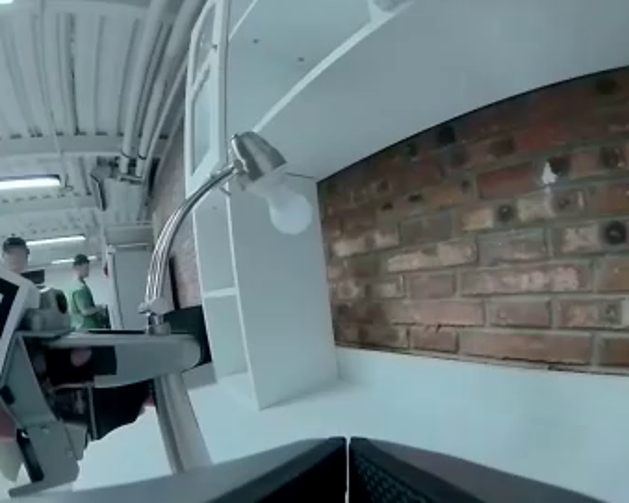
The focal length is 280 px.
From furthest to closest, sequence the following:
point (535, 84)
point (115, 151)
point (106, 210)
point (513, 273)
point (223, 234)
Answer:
point (106, 210)
point (115, 151)
point (223, 234)
point (513, 273)
point (535, 84)

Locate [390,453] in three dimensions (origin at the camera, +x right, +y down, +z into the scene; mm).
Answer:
(25, 69, 78)

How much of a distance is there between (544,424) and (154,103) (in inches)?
105.11

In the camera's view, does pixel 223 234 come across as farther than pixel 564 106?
Yes

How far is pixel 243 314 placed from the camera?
0.531m

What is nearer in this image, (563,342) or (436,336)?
(563,342)

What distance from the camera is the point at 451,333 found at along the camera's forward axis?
19.43 inches

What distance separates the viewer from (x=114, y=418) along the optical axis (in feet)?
0.593

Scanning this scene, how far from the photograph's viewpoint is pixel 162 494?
53 millimetres

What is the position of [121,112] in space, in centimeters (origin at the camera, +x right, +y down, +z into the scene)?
(-192.3, -143.1, 251.6)

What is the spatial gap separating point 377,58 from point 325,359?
585 mm

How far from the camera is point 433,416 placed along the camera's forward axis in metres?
0.386

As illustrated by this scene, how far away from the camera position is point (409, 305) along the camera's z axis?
57.7 cm

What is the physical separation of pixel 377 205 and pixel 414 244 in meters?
0.137

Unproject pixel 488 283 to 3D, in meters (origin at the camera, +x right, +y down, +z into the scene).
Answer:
(0.309, 0.048, 0.439)

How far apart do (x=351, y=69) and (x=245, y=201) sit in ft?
1.081

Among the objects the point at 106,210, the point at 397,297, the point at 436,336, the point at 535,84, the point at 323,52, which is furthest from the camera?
the point at 106,210

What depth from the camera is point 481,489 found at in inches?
1.95

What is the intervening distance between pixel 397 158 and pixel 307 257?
0.298 metres

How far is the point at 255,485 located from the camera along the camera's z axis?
6.1 cm

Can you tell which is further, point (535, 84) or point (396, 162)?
point (396, 162)

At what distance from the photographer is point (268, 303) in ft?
1.858

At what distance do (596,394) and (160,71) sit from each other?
8.075 feet
